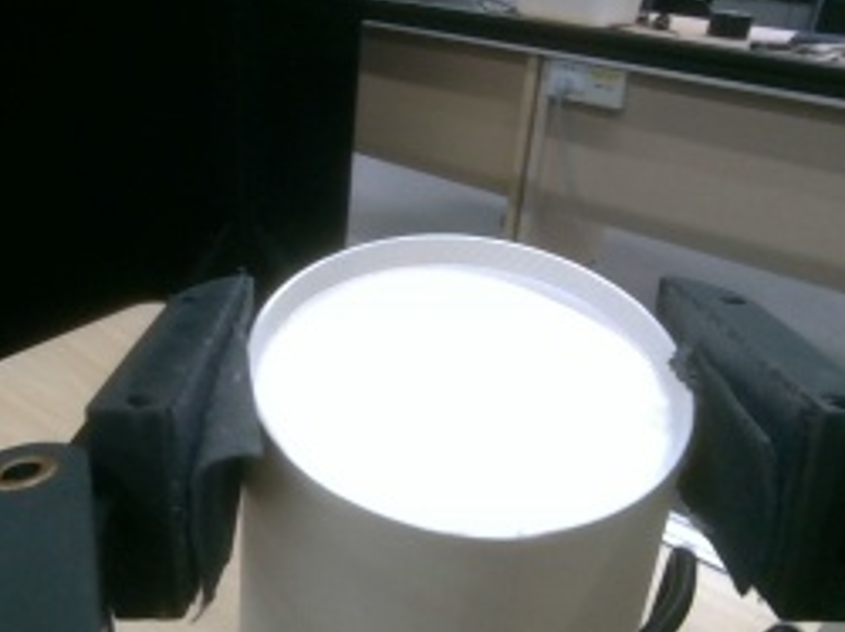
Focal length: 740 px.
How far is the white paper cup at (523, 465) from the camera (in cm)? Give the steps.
True span ≈ 4.3 cm
Edges: (267, 455), (675, 472)
Apparent span = √((675 - 267)² + (472 - 455)²) = 408 px
Distance from the camera = focal length × true span / apparent span = 740 × 4.3 / 408 = 7.8 cm
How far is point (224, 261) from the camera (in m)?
1.540
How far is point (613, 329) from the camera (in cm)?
10.0
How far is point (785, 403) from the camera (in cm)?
7.3
